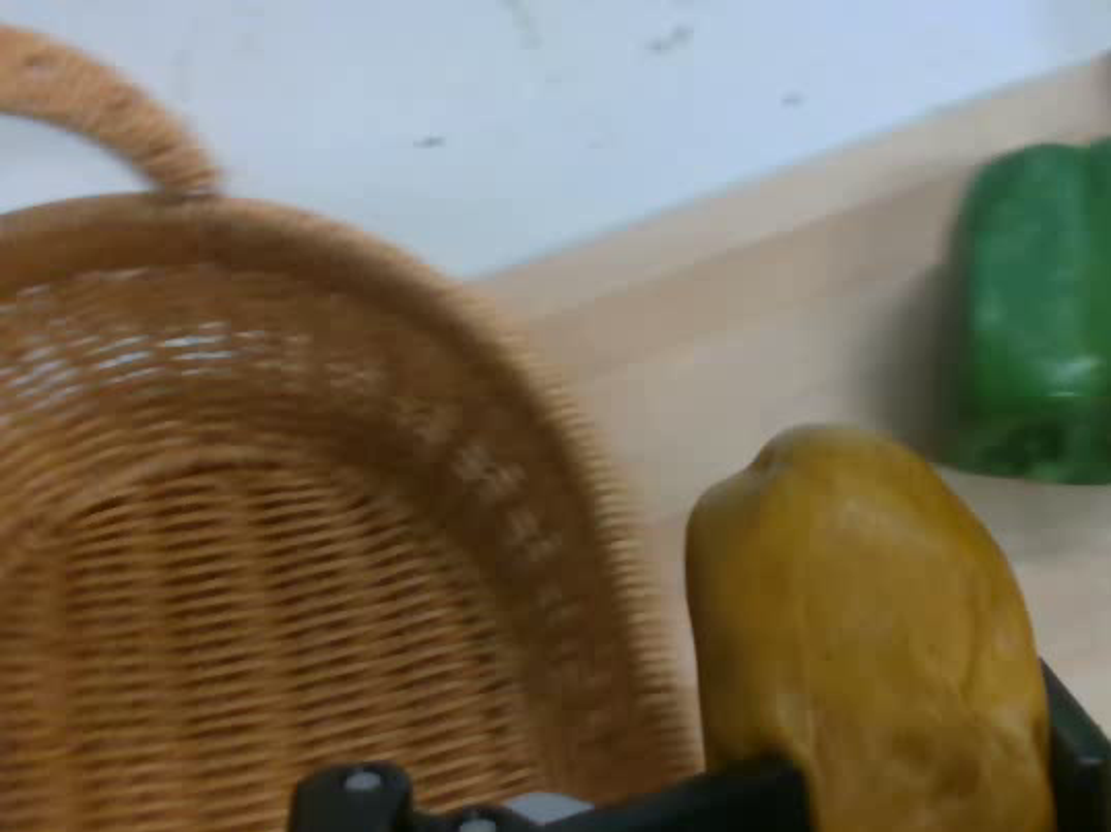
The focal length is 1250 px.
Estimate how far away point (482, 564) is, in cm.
34.8
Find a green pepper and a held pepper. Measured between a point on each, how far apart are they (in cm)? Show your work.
Green pepper: pixel (1085, 310), depth ≈ 29.8 cm
Held pepper: pixel (876, 663), depth ≈ 15.0 cm
Offset across the image ≈ 9.8 cm
Depth offset = 29.8 − 15.0 = 14.8 cm
Total distance = √(offset across the image² + depth offset²) = √(9.8² + 14.8²) = 17.8 cm
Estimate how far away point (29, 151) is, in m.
0.411
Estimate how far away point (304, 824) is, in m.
0.124
